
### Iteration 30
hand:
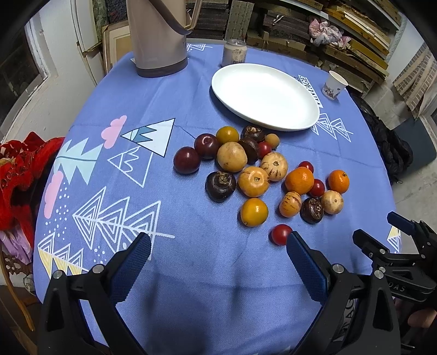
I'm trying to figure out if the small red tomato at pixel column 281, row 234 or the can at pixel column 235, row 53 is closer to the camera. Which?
small red tomato
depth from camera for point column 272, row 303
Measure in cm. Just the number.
18.8
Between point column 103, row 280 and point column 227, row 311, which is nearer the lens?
point column 103, row 280
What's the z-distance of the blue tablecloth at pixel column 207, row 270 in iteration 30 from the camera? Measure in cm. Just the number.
20.4
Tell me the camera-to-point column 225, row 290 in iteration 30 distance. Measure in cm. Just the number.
19.5

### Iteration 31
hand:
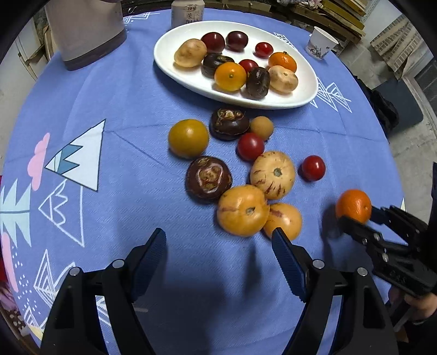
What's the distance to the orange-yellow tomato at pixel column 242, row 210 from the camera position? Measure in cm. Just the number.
12.7
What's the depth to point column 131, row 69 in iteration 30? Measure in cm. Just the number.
37.7

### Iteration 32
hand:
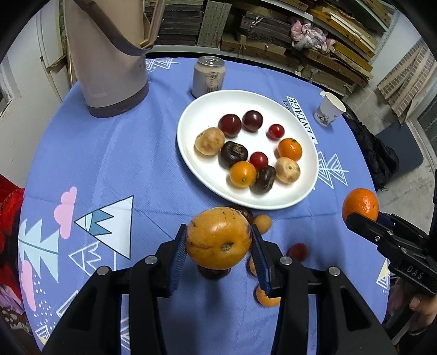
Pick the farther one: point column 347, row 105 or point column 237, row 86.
point column 347, row 105
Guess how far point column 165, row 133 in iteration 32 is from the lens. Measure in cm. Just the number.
27.1
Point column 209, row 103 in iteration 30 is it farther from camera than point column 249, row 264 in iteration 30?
Yes
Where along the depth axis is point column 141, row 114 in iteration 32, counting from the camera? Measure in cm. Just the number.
28.8
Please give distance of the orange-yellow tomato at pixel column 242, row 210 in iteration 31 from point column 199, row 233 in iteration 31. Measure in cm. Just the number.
4.9
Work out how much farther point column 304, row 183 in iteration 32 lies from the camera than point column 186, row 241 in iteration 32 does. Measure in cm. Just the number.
16.0
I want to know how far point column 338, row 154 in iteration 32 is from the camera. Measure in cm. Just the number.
34.9
